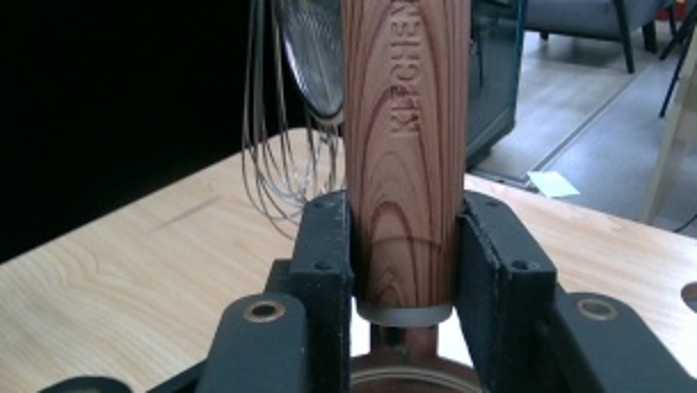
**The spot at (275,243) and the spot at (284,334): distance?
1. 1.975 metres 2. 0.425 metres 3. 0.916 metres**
2.

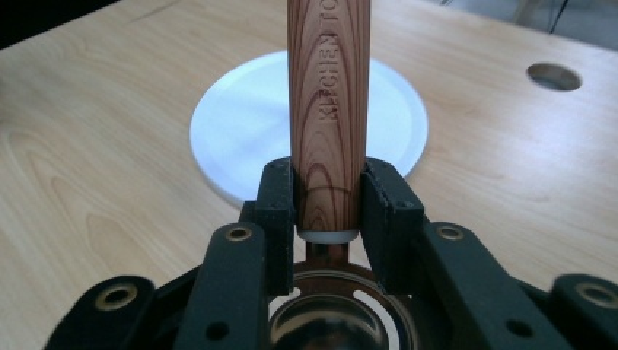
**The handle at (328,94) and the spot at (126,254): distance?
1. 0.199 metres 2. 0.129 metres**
1.

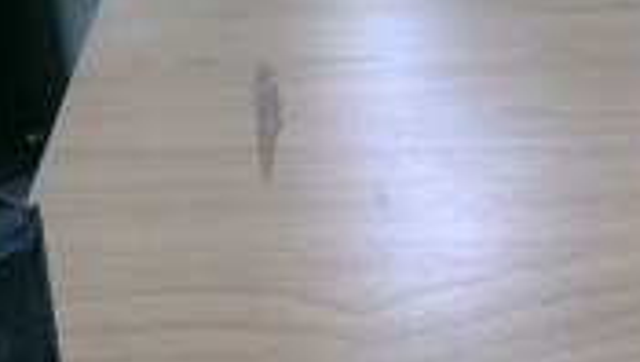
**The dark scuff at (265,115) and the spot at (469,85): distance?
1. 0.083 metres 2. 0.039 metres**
1.

